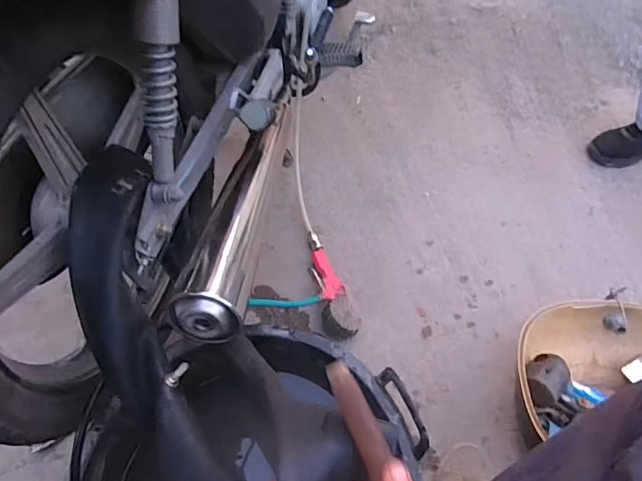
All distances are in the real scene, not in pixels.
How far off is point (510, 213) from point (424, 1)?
0.923 metres

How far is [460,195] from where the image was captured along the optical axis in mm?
1076

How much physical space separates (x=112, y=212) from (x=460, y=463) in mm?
606

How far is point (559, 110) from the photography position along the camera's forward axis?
1262 mm

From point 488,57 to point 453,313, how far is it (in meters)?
0.897

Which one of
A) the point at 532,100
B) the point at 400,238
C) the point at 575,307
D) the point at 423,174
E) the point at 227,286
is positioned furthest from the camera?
the point at 532,100

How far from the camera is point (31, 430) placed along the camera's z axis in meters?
0.508

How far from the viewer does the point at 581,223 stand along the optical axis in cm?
102.6

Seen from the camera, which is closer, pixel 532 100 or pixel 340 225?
pixel 340 225

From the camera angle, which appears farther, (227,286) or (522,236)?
(522,236)

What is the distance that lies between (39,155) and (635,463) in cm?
62.1

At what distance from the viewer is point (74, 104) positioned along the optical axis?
2.064 feet

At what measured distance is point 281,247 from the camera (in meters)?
0.986

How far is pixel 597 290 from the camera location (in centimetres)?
92.6

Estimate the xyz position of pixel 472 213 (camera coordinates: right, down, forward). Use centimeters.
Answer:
(34.3, -6.1, 104.4)

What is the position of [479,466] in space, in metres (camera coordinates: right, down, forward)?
(0.242, 0.345, 0.703)

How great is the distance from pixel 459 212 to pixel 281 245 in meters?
0.411

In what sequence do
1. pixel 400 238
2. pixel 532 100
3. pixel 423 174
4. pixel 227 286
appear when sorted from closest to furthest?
1. pixel 227 286
2. pixel 400 238
3. pixel 423 174
4. pixel 532 100

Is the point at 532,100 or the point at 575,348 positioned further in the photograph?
the point at 532,100

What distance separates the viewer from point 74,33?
47.7cm

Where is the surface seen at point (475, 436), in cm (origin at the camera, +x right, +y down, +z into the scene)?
(25.2, 32.0, 75.4)

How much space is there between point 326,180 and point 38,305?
65.4 cm

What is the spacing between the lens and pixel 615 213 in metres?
1.046
